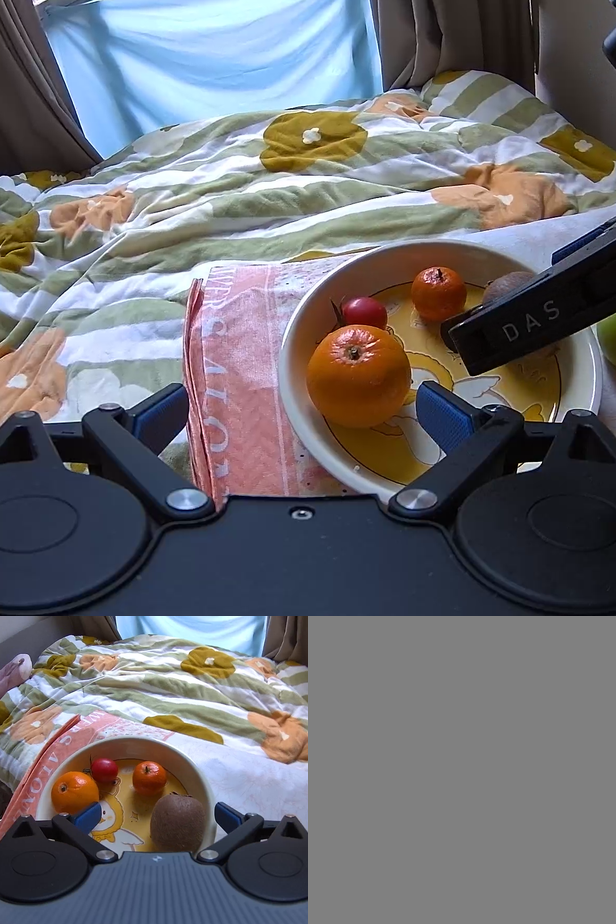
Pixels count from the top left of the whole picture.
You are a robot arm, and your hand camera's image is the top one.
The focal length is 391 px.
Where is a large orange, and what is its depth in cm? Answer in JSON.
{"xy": [356, 375], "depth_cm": 19.5}
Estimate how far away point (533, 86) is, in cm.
111.8
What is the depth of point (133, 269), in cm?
72.3
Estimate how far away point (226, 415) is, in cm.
24.3
